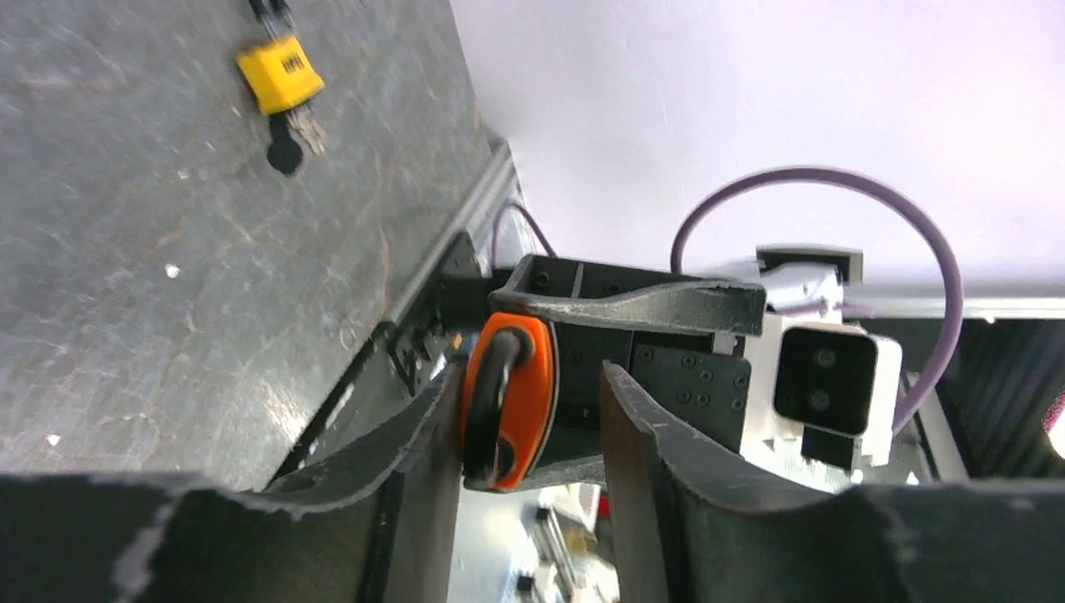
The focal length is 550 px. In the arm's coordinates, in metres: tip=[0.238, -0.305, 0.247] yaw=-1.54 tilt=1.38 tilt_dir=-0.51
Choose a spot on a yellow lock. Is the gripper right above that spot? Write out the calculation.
Yellow lock: pixel (283, 78)
Where the gripper would land: (12, 372)
Offset right in the picture: about 0.105 m
Offset up in the picture: about 0.184 m
Picture right, in the arm's axes = (cos(yaw), sin(yaw)) = (cos(-1.54), sin(-1.54)) = (0.031, -1.000)
Picture up, in the arm's axes = (-sin(yaw), cos(yaw)) = (1.000, 0.031)
Move = offset right * picture right + offset up * picture up = 0.105 * (0.031, -1.000) + 0.184 * (1.000, 0.031) = (0.187, -0.099) m
New position = tip + move = (0.238, -0.305) + (0.187, -0.099) = (0.425, -0.404) m
Length of the move = sqrt(0.187^2 + (-0.099)^2) = 0.212 m
Lined up (within 0.02 m)? 0.212 >= 0.02, so no
